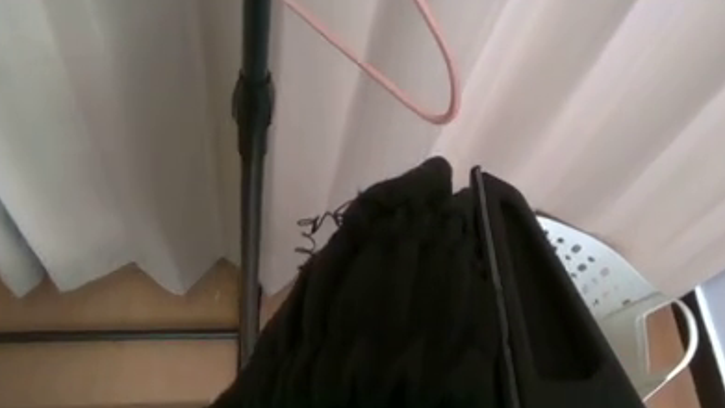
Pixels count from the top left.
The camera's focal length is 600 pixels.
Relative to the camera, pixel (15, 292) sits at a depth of 113 centimetres.
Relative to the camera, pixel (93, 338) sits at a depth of 115 centimetres.
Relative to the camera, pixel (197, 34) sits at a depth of 72 centimetres.
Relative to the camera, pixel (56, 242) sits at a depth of 101 centimetres.
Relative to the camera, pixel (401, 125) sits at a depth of 83 centimetres.
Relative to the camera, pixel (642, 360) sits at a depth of 102 centimetres.
